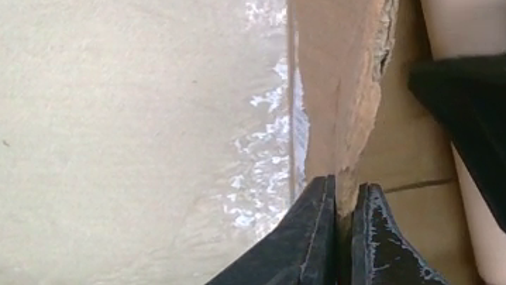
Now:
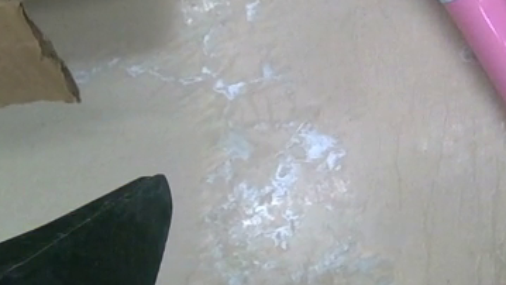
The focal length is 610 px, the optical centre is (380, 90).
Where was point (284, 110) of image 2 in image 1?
hidden
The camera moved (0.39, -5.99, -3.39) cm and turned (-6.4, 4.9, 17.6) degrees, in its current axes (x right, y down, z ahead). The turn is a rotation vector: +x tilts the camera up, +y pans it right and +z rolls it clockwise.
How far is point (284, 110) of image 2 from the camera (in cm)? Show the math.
Same point in image 1: hidden, so can't triangulate
Estimated depth ≈ 36.8 cm
